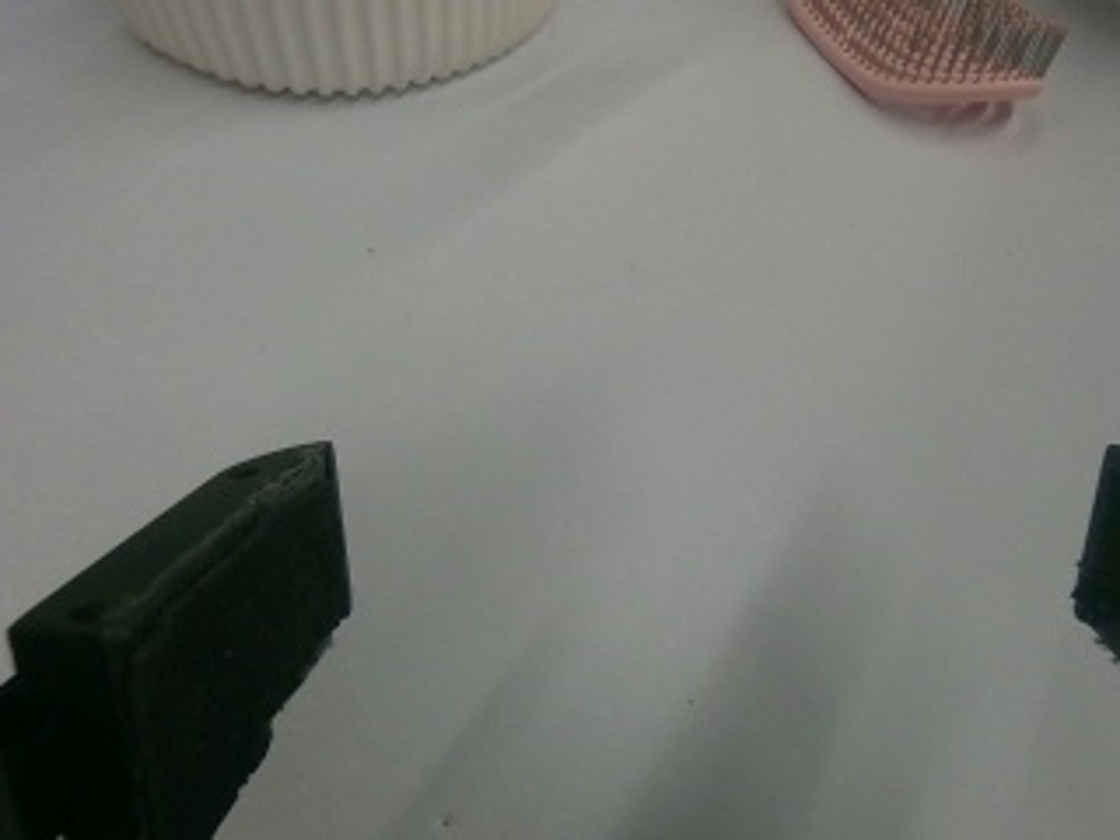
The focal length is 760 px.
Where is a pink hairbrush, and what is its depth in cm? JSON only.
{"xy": [936, 54], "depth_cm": 28.7}
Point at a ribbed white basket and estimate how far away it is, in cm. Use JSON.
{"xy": [327, 47], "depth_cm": 20.7}
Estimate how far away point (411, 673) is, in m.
0.132
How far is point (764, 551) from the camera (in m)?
0.158
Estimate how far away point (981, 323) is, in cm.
21.2
